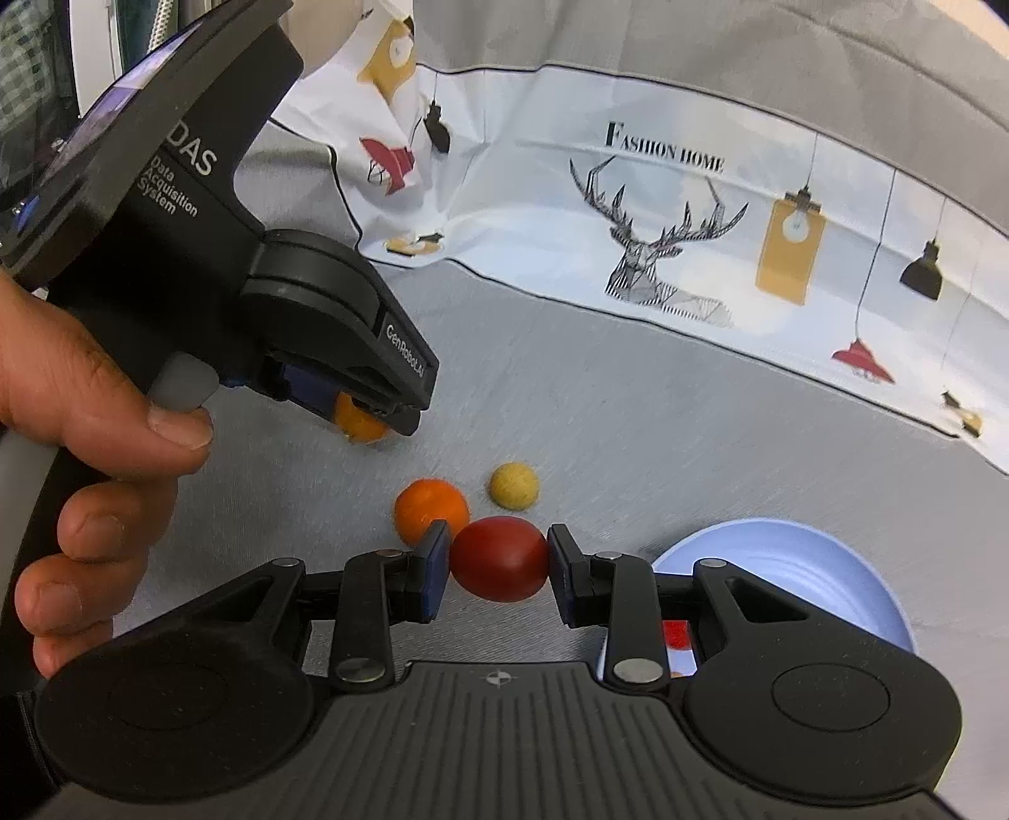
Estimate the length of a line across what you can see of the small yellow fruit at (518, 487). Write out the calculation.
True span ≈ 2.8 cm
Edges: (490, 478), (539, 494)
Span in the image = √((539 − 490)² + (494 − 478)²) = 52 px
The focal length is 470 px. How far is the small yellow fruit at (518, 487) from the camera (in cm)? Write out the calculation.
Distance from the camera = focal length × true span / span in the image = 470 × 2.8 / 52 = 25.3 cm
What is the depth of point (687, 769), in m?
0.038
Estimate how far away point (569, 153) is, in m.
0.435
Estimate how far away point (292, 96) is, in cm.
32.4
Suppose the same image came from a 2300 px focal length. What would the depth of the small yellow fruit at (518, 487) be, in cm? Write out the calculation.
Distance from the camera = focal length × true span / span in the image = 2300 × 2.8 / 52 = 123.8 cm
